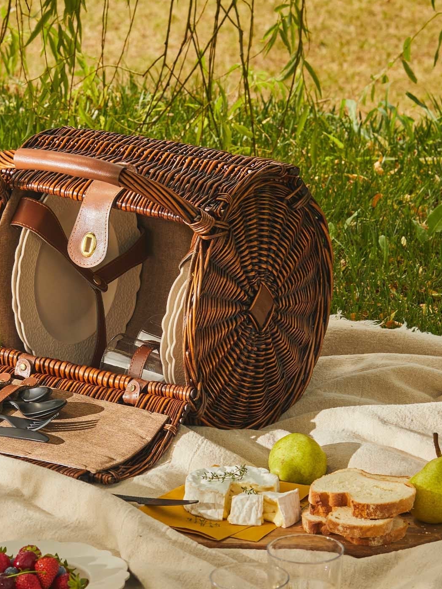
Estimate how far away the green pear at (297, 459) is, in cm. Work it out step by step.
Edges: (268, 459), (327, 459)
True size ≈ 13.2 cm
Apparent size = 327 − 268 = 59 px
Focal length ≈ 1070 px
Distance = focal length × true size ÷ apparent size = 1070 × 13.2 ÷ 59 = 239.4 cm
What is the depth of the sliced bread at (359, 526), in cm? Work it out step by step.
Edges: (327, 516), (390, 532)
True size ≈ 12.8 cm
Apparent size = √((390 − 327)² + (532 − 516)²) = 65 px
Distance = focal length × true size ÷ apparent size = 1070 × 12.8 ÷ 65 = 210.7 cm
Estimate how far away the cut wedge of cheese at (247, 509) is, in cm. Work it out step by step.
Edges: (227, 517), (262, 517)
True size ≈ 7.3 cm
Apparent size = 262 − 227 = 35 px
Distance = focal length × true size ÷ apparent size = 1070 × 7.3 ÷ 35 = 223.2 cm
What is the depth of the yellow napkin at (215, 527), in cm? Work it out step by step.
Edges: (140, 508), (275, 528)
True size ≈ 28.0 cm
Apparent size = √((275 − 140)² + (528 − 508)²) = 136 px
Distance = focal length × true size ÷ apparent size = 1070 × 28.0 ÷ 136 = 220.3 cm
